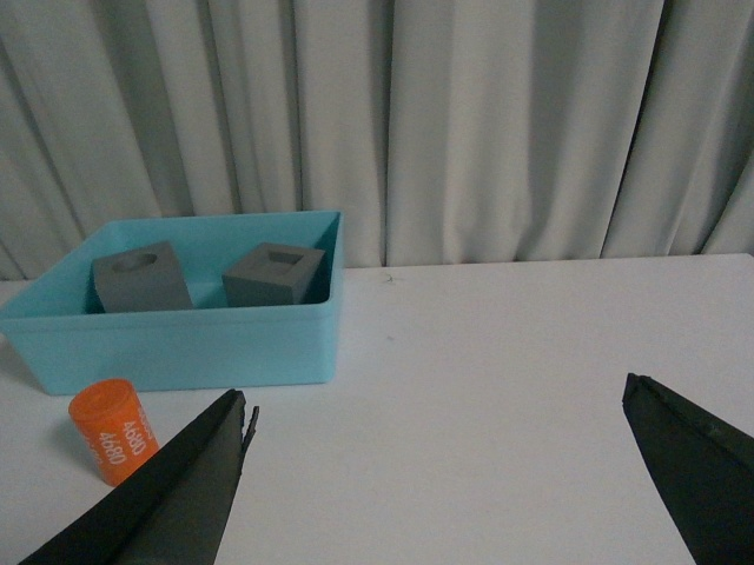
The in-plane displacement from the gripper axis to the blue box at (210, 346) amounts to 17.2 cm to the left and 20.8 cm down.
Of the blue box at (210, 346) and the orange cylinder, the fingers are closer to the orange cylinder.
